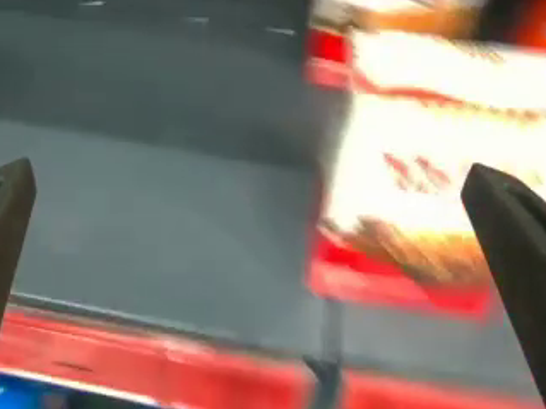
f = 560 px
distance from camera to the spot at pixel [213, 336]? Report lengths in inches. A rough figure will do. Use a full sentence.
Relative to the camera, the spot at pixel [213, 336] sits at a depth of 11 in.

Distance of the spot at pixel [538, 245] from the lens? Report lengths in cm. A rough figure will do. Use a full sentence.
Looking through the camera, the spot at pixel [538, 245] is about 10 cm away.

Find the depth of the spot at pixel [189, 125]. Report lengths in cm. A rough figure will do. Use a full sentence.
In camera coordinates, the spot at pixel [189, 125] has a depth of 39 cm.

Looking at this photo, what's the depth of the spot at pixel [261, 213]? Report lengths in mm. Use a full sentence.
Looking through the camera, the spot at pixel [261, 213] is about 350 mm away.

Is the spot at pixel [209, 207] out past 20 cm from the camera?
yes

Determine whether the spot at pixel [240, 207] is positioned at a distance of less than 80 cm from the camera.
yes

